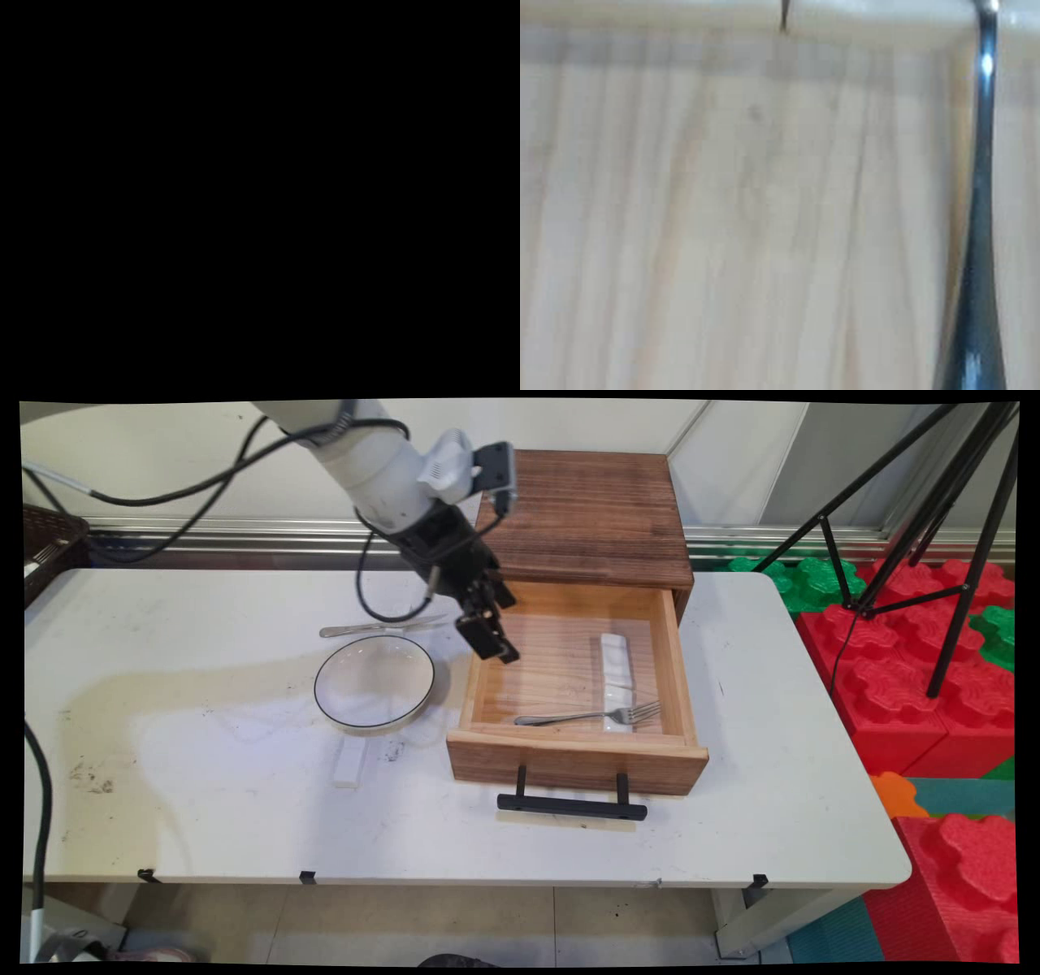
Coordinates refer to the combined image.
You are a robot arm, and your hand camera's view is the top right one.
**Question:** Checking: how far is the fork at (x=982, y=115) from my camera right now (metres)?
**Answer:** 0.362 m

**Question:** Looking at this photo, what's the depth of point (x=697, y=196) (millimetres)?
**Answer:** 369 mm

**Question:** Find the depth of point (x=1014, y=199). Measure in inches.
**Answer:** 14.5 in

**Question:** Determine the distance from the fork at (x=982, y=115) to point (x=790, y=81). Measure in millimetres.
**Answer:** 59 mm

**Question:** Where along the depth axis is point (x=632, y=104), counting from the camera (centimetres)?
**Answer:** 37.6 cm

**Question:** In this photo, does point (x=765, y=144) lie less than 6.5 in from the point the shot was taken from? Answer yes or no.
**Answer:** no

